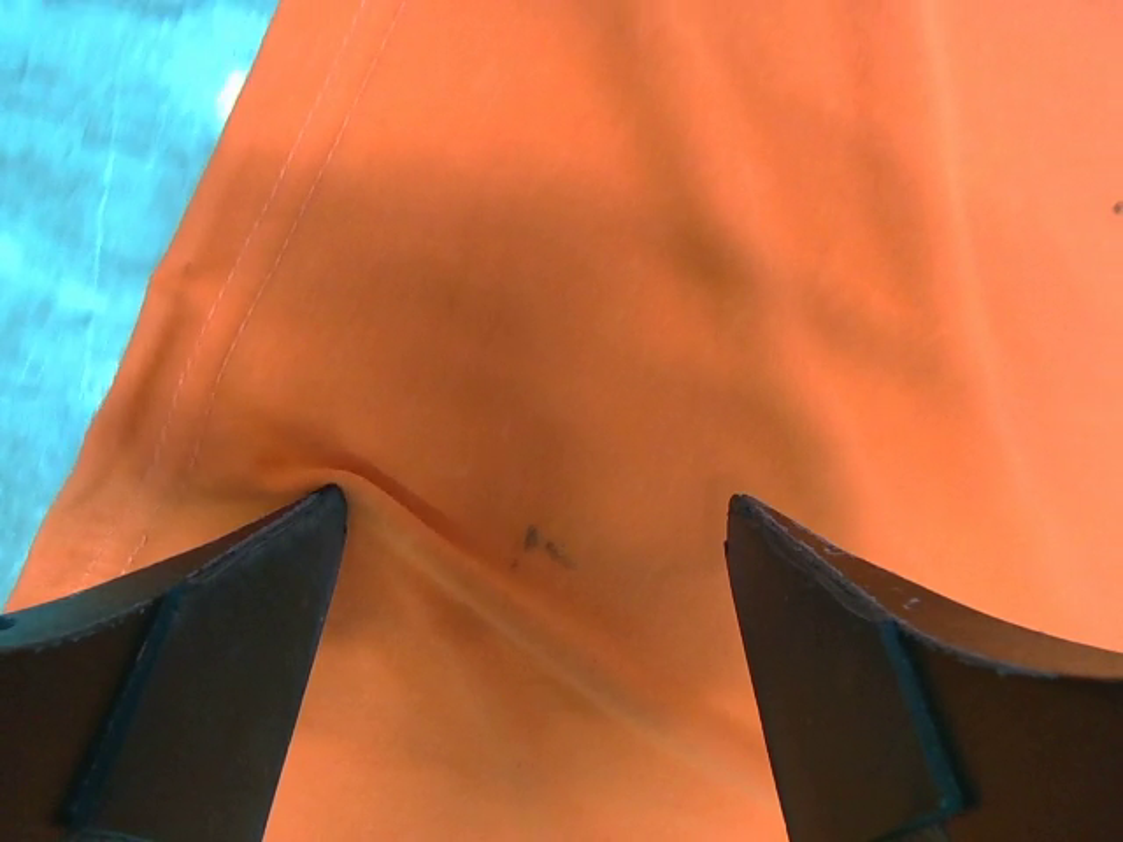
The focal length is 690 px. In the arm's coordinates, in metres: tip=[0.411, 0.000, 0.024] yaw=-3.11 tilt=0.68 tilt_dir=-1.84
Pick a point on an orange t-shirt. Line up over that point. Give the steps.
Orange t-shirt: at (564, 272)
Going straight down, the gripper lands at: (523, 491)
Offset right in the picture ≈ 0.009 m
Offset up in the picture ≈ 0.049 m
Picture right, in the arm's axes = (cos(yaw), sin(yaw)) = (cos(-3.11), sin(-3.11)) = (-1.000, -0.032)
Picture up, in the arm's axes = (-sin(yaw), cos(yaw)) = (0.032, -1.000)
Move = offset right × picture right + offset up × picture up = 0.009 × (-1.000, -0.032) + 0.049 × (0.032, -1.000) = (-0.007, -0.049) m
Goal = tip + move = (0.411, 0.000) + (-0.007, -0.049) = (0.404, -0.049) m
Distance to move = √((-0.007)² + (-0.049)²) = 0.049 m
Lined up before moving (within 0.02 m)? 0.049 ≥ 0.02, so no
